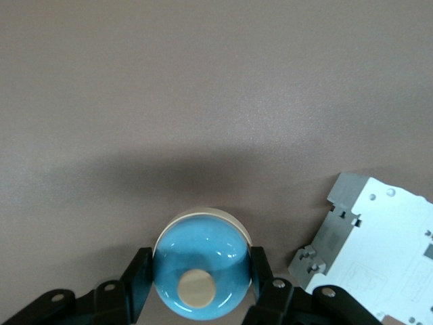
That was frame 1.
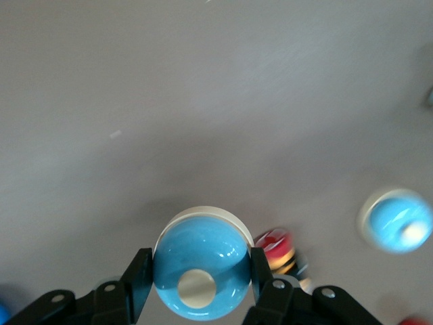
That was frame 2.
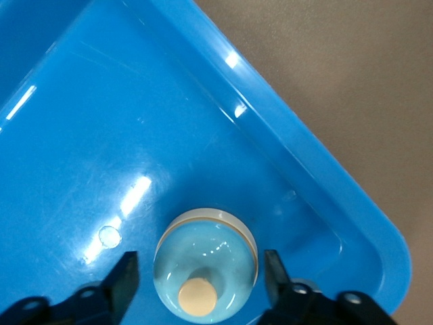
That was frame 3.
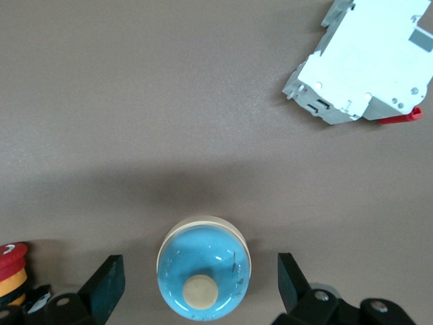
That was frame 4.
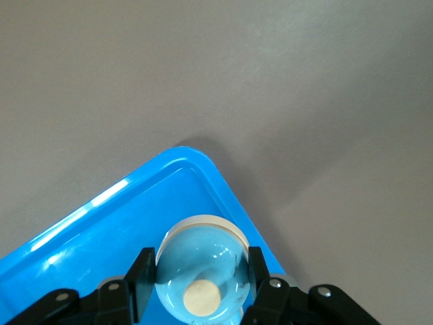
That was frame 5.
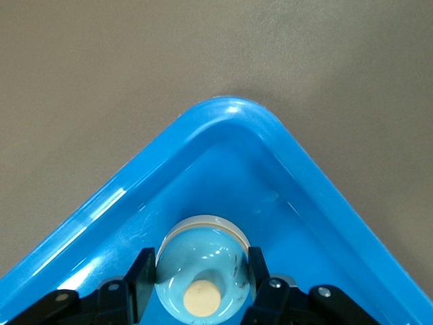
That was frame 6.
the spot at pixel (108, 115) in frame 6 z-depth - 17.4 centimetres
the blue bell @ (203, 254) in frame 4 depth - 15.1 centimetres
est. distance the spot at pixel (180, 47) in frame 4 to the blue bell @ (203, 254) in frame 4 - 13.4 centimetres
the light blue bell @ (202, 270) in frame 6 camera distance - 14.2 centimetres
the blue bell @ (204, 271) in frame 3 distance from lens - 13.8 centimetres
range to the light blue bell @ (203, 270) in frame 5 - 14.1 centimetres
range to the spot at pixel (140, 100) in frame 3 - 16.1 centimetres
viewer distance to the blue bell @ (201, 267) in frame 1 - 13.4 centimetres
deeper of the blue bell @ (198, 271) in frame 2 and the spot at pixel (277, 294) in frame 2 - The blue bell @ (198, 271) in frame 2
